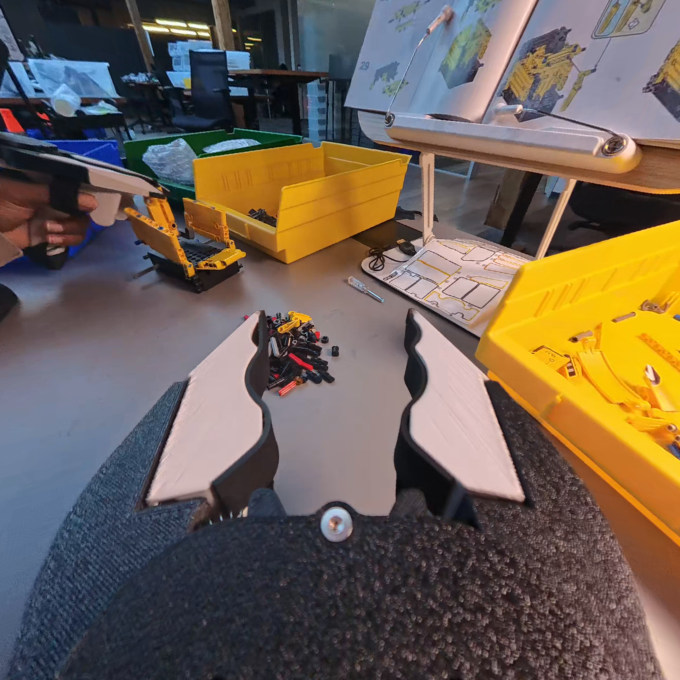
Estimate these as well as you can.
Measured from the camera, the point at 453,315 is 308 millimeters away.
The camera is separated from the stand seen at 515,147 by 225 millimeters.
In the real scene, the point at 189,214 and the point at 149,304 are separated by 145 millimeters, point to point.
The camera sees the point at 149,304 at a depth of 326 millimeters.
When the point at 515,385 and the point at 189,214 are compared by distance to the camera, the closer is the point at 515,385.
